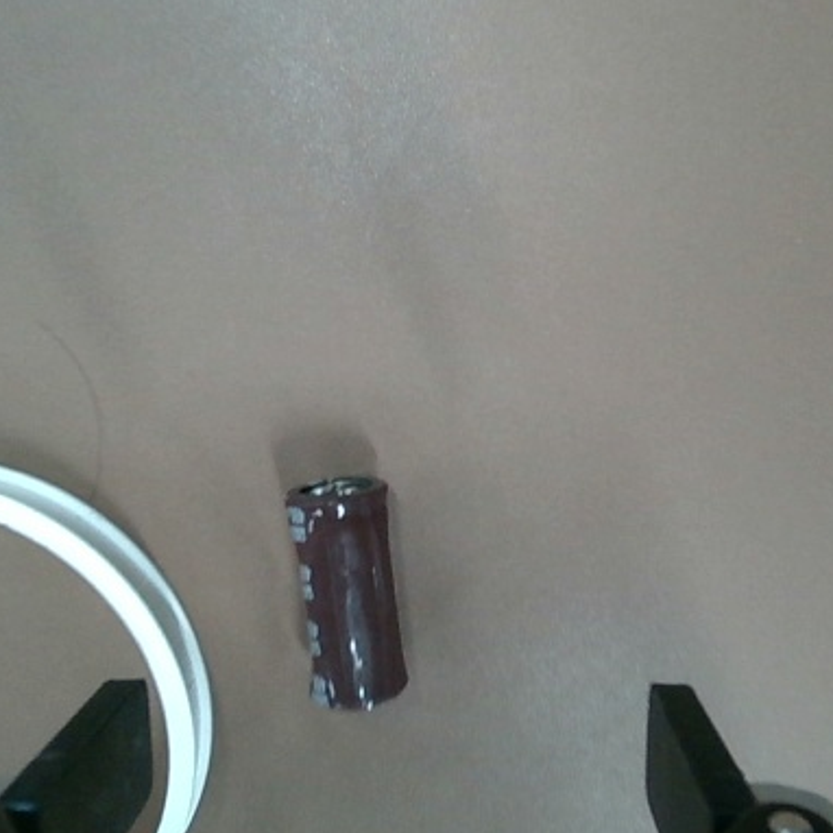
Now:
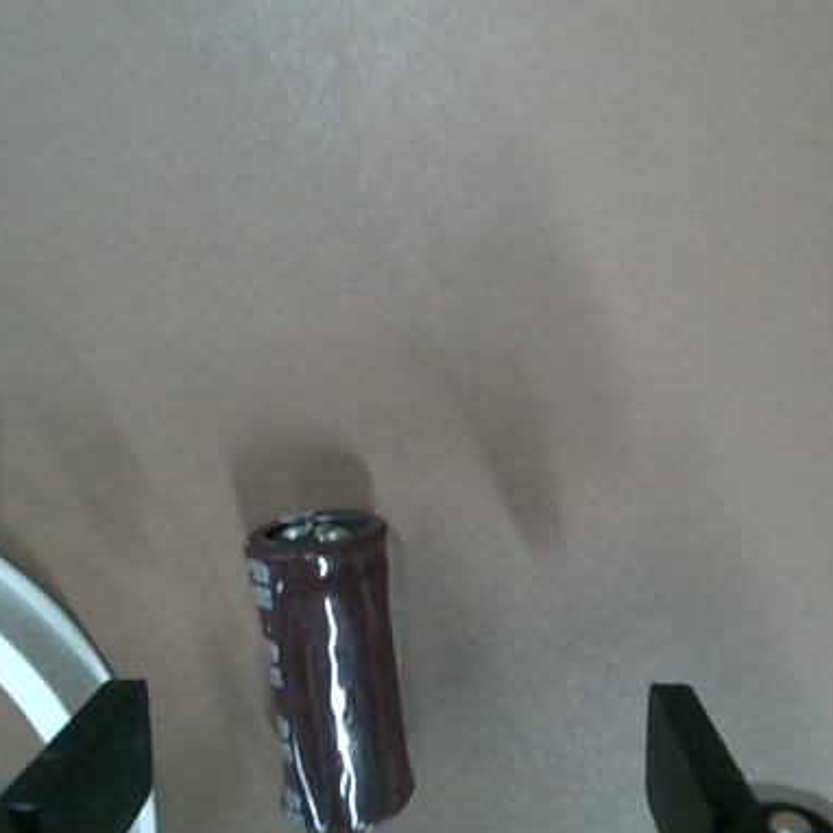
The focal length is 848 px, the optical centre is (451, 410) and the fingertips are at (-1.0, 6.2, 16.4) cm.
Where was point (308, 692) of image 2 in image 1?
[331, 604]
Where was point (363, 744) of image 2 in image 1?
[369, 646]
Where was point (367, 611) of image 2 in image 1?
[373, 547]
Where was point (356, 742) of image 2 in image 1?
[365, 644]
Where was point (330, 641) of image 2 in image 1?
[346, 568]
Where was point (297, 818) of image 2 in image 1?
[322, 697]
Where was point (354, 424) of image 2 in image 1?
[363, 412]
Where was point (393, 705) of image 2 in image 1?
[392, 618]
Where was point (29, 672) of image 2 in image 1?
[127, 591]
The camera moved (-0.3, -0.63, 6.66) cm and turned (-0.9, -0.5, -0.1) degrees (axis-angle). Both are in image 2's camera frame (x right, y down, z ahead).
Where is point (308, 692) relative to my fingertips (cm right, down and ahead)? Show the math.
In image 1: (331, 604)
Lens distortion: small
Corrected for the turn = (331, 604) rotated by (0.9, 0.5, 0.1) degrees = (339, 590)
Disparity in y = 590 − 692 = -102 px
Pixels from centre = 590 − 410 = 180 px
Depth = (focal length × move down − pixels from centre × move ahead) / disparity = (848 × (-0.63) − 180 × 6.66) / (-102) = (-534.24 − 1198.8) / (-102) = -1733.04 / (-102) = 17.0 cm
Right of the camera = (x − centre x) × depth / focal length = (308 − 451) × 17.0 / 848 = -2.9 cm
Down from the camera = (y − centre y) × depth / focal length = (692 − 410) × 17.0 / 848 = 5.7 cm
Offset = (right, down, depth) − fingertips = (-2.9, 5.7, 17.0) − (-1.0, 6.2, 16.4) = (-1.9, -0.5, 0.6) cm
Between the fingers? maybe
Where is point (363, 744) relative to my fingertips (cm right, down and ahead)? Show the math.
In image 1: (369, 646)
Lens distortion: small
Corrected for the turn = (369, 646) rotated by (0.9, 0.5, 0.1) degrees = (376, 631)
Disparity in y = 631 − 744 = -113 px
Pixels from centre = 631 − 410 = 221 px
Depth = (focal length × move down − pixels from centre × move ahead) / disparity = (848 × (-0.63) − 221 × 6.66) / (-113) = (-534.24 − 1471.86) / (-113) = -2006.1 / (-113) = 17.8 cm
Right of the camera = (x − centre x) × depth / focal length = (363 − 451) × 17.8 / 848 = -1.8 cm
Down from the camera = (y − centre y) × depth / focal length = (744 − 410) × 17.8 / 848 = 7.0 cm
Offset = (right, down, depth) − fingertips = (-1.8, 7.0, 17.8) − (-1.0, 6.2, 16.4) = (-0.8, 0.8, 1.4) cm
Between the fingers? maybe
